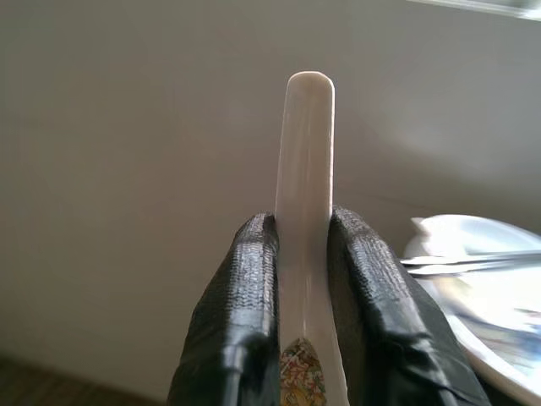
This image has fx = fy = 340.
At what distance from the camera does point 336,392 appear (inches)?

Its depth is about 3.6 in.

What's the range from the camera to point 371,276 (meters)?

0.064 m or so.

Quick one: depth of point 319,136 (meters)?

Point 319,136 sits about 0.102 m away.

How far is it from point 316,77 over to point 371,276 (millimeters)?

The distance is about 68 mm.

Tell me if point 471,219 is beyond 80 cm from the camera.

No.

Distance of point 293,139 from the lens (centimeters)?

I'd estimate 10.4 cm.

